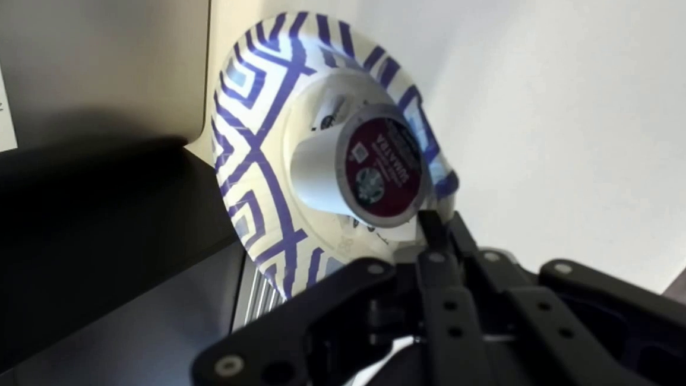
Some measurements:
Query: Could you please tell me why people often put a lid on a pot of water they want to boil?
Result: A lid keeps heat in, so the water boils sooner.
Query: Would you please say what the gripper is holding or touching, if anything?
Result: It appears to be a coffee pod.
Query: From this vantage point, how far off is the bowl near (248, 152)?
Result: 23.5 centimetres.
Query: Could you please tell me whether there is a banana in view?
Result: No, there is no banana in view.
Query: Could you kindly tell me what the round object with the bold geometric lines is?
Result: It is a patterned bowl, which looks like a disposable paper one.
